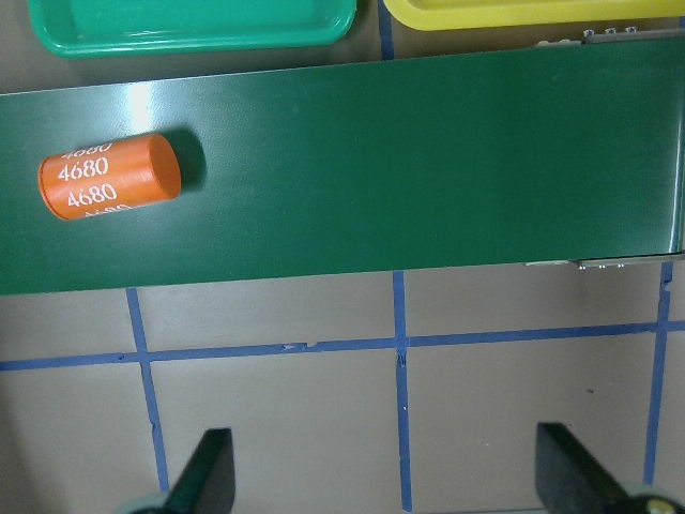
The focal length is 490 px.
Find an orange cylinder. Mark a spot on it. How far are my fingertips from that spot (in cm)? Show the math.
Where the fingertips would meet: at (382, 439), depth ≈ 16.0 cm
Orange cylinder: at (120, 176), depth ≈ 33.6 cm
Ahead = object depth − fingertip depth = 33.6 − 16.0 = 17.6 cm
Right of the fingertips ≈ -16.6 cm
Down from the fingertips ≈ -11.3 cm
Total distance = √(ahead² + right² + down²) = √(17.6² + (-16.6)² + (-11.3)²) = 26.7 cm
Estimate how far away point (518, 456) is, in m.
0.489
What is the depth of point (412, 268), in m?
0.371
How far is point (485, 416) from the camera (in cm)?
47.9
